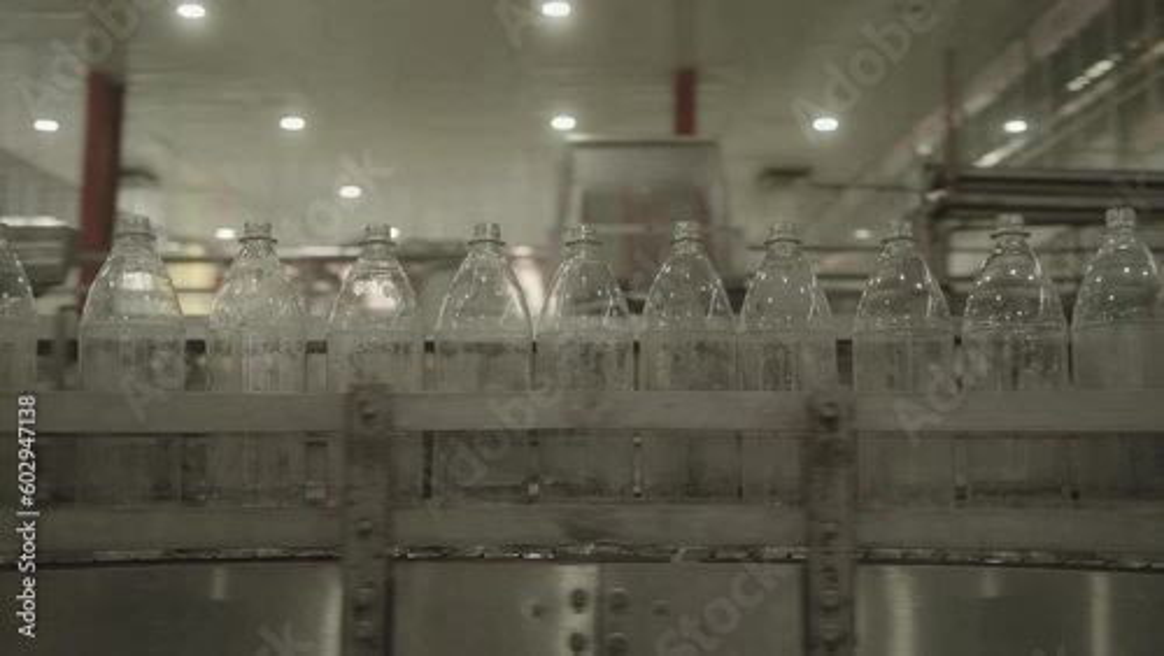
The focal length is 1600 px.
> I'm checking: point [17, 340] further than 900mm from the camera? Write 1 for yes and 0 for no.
1
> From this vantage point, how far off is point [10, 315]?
158.7cm.
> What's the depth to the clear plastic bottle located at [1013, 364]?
160.9cm.
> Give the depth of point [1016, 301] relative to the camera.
161.5cm.
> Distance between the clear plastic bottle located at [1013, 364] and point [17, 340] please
99.3cm.
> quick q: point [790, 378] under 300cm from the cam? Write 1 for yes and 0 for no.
1
